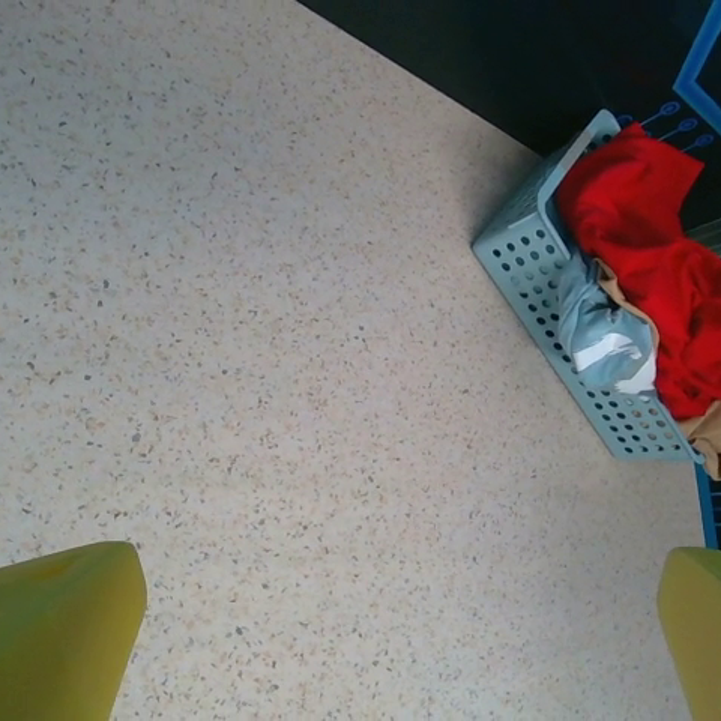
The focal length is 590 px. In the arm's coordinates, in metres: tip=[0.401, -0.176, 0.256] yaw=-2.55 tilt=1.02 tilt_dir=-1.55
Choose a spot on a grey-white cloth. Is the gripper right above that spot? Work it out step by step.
Grey-white cloth: pixel (606, 338)
Spot straight below the gripper: (55, 560)
Gap right in the image ≈ 0.330 m
Gap up in the image ≈ 0.164 m
Image right, in the arm's axes = (cos(yaw), sin(yaw)) = (cos(-2.55), sin(-2.55)) = (-0.830, -0.558)
Image up, in the arm's axes = (-sin(yaw), cos(yaw)) = (0.558, -0.830)
Move = gap right × image right + gap up × image up = 0.330 × (-0.830, -0.558) + 0.164 × (0.558, -0.830) = (-0.182, -0.320) m
Goal = tip + move = (0.401, -0.176) + (-0.182, -0.320) = (0.219, -0.496) m
Length of the move = √((-0.182)² + (-0.320)²) = 0.368 m
Lined up (within 0.02 m)? 0.368 ≥ 0.02, so no
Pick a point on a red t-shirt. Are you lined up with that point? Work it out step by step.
Red t-shirt: pixel (670, 286)
Spot straight below the gripper: (55, 560)
Gap right in the image ≈ 0.355 m
Gap up in the image ≈ 0.201 m
Image right, in the arm's axes = (cos(yaw), sin(yaw)) = (cos(-2.55), sin(-2.55)) = (-0.830, -0.558)
Image up, in the arm's axes = (-sin(yaw), cos(yaw)) = (0.558, -0.830)
Move = gap right × image right + gap up × image up = 0.355 × (-0.830, -0.558) + 0.201 × (0.558, -0.830) = (-0.182, -0.365) m
Goal = tip + move = (0.401, -0.176) + (-0.182, -0.365) = (0.219, -0.541) m
Length of the move = √((-0.182)² + (-0.365)²) = 0.408 m
Lined up (within 0.02 m)? 0.408 ≥ 0.02, so no
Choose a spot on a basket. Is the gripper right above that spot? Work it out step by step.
Basket: pixel (543, 256)
Spot straight below the gripper: (55, 560)
Gap right in the image ≈ 0.298 m
Gap up in the image ≈ 0.236 m
Image right, in the arm's axes = (cos(yaw), sin(yaw)) = (cos(-2.55), sin(-2.55)) = (-0.830, -0.558)
Image up, in the arm's axes = (-sin(yaw), cos(yaw)) = (0.558, -0.830)
Move = gap right × image right + gap up × image up = 0.298 × (-0.830, -0.558) + 0.236 × (0.558, -0.830) = (-0.116, -0.362) m
Goal = tip + move = (0.401, -0.176) + (-0.116, -0.362) = (0.285, -0.538) m
Length of the move = √((-0.116)² + (-0.362)²) = 0.380 m
Lined up (within 0.02 m)? 0.380 ≥ 0.02, so no
